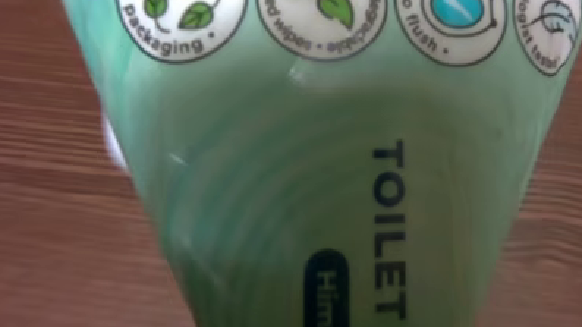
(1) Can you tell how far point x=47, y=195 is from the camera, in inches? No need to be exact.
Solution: 10 inches
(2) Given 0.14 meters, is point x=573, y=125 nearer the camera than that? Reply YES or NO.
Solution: NO
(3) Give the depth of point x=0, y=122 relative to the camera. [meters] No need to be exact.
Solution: 0.26 meters
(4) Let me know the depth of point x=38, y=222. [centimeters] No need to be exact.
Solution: 25 centimeters
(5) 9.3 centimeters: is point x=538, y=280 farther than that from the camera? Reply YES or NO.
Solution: YES
